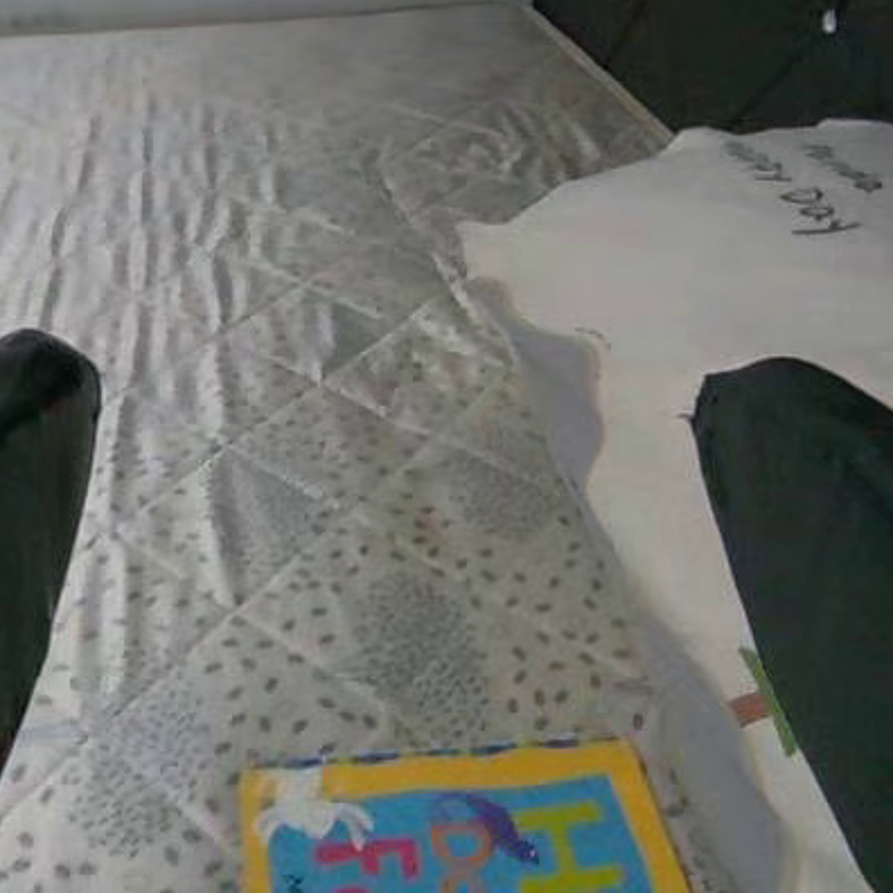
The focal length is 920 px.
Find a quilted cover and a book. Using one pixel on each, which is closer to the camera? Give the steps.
Quilted cover: at (334, 555), depth ≈ 54.9 cm
Book: at (551, 815), depth ≈ 42.2 cm
Compare the depths: 42.2 < 54.9
Closer to the camera: book
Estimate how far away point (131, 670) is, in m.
0.49
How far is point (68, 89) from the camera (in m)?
1.18
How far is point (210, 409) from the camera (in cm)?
66.2
